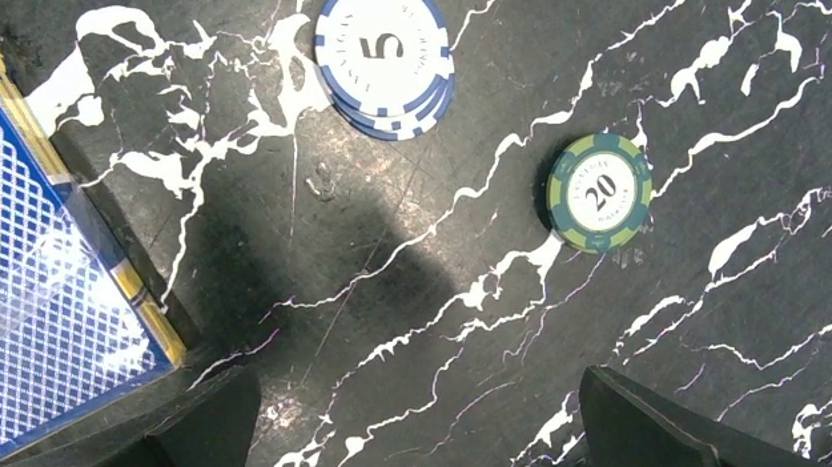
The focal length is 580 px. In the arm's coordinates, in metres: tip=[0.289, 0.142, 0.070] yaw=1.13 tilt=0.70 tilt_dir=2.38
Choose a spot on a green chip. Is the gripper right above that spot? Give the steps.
Green chip: at (599, 186)
Spot straight below the gripper: (377, 324)
Error right in the picture ≈ 0.078 m
Error up in the picture ≈ 0.047 m
Picture right, in the arm's axes = (cos(yaw), sin(yaw)) = (cos(1.13), sin(1.13)) = (0.427, 0.904)
Picture up, in the arm's axes = (-sin(yaw), cos(yaw)) = (-0.904, 0.427)
Move = error right × picture right + error up × picture up = 0.078 × (0.427, 0.904) + 0.047 × (-0.904, 0.427) = (-0.009, 0.091) m
New position = tip + move = (0.289, 0.142) + (-0.009, 0.091) = (0.280, 0.233) m
Distance to move = √((-0.009)² + 0.091²) = 0.091 m
Lined up (within 0.02 m)? 0.091 ≥ 0.02, so no
